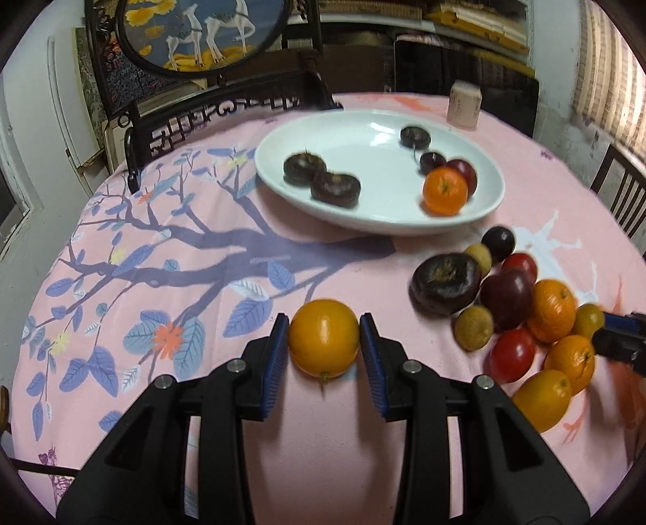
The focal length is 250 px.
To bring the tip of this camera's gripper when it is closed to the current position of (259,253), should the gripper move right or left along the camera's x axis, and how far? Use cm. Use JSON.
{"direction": "left", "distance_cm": 4.7}

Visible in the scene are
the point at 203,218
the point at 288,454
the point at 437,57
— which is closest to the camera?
the point at 288,454

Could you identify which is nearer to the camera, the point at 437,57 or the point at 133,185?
the point at 133,185

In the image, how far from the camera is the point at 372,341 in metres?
0.097

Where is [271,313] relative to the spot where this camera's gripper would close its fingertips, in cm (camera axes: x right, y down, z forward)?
(-3.1, 0.1, 1.7)

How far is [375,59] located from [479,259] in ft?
3.802

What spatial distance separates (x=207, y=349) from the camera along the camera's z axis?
13.1cm

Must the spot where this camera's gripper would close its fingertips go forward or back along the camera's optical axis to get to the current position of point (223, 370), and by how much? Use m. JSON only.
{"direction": "back", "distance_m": 0.056}

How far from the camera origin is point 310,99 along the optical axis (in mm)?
425

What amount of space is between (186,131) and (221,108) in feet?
0.239

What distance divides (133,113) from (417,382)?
0.476 metres

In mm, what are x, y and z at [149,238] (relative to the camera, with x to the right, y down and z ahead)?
(-176, -18, 207)

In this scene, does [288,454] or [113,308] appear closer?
[288,454]

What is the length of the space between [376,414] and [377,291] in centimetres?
7.7

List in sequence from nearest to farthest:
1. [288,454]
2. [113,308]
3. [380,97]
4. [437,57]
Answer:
[288,454] → [113,308] → [380,97] → [437,57]

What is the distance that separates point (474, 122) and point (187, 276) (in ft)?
1.708

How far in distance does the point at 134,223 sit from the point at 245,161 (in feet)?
0.522

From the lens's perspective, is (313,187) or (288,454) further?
(313,187)

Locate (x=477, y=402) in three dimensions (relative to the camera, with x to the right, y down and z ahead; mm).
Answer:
(47, 45, 55)

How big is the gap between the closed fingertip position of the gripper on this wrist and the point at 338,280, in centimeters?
3.9

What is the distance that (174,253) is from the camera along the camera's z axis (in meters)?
0.188

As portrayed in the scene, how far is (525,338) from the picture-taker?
9.8cm

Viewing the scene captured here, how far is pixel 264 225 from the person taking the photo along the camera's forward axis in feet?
0.662

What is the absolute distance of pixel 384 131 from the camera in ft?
1.010

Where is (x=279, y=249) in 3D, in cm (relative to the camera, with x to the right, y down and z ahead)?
(-3.2, -0.5, 18.3)

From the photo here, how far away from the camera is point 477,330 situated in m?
0.112

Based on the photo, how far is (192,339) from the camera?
13.6 centimetres
